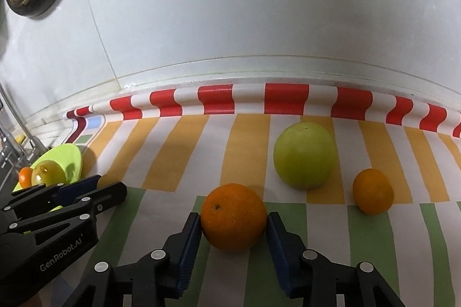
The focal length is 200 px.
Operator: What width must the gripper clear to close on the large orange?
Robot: 3.8 centimeters
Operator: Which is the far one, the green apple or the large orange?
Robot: the green apple
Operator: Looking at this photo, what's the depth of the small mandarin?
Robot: 10.9 centimeters
